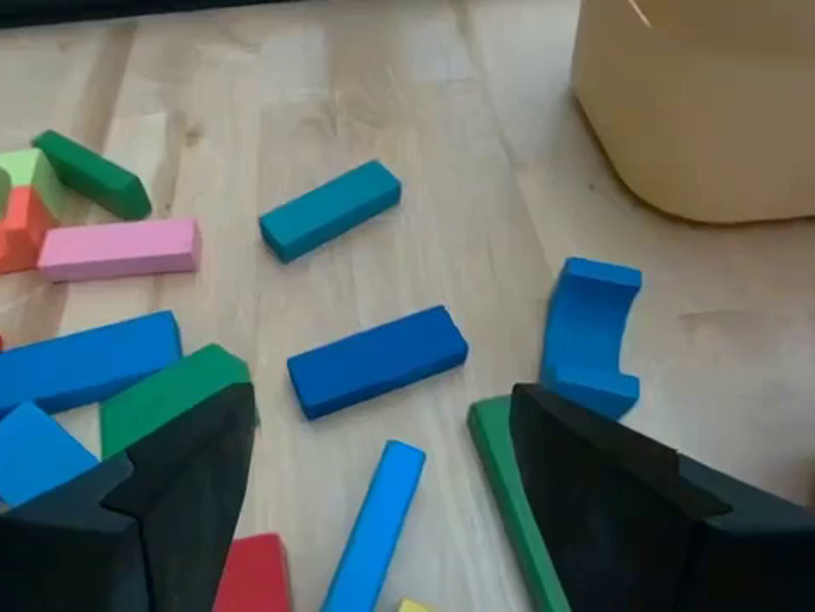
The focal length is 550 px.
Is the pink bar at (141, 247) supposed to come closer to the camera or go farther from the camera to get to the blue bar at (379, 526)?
closer
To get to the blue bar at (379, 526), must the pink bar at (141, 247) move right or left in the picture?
right
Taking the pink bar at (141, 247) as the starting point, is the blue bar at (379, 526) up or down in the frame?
down
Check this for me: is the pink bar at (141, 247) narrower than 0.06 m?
Yes.
